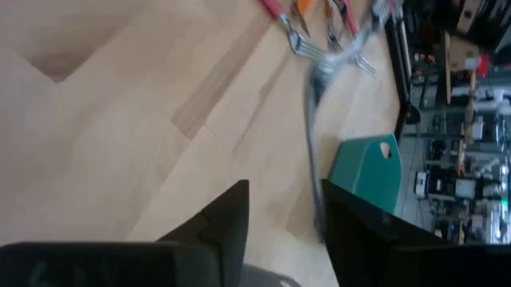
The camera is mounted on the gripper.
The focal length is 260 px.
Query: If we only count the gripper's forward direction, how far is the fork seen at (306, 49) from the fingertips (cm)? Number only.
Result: 27.0
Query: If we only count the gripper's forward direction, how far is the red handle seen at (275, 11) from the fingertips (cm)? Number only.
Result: 21.9
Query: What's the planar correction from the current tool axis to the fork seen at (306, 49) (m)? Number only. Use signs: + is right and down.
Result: 0.053, -0.053
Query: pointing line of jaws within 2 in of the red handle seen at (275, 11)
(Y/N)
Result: N
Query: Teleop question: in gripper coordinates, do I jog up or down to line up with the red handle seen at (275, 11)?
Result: up
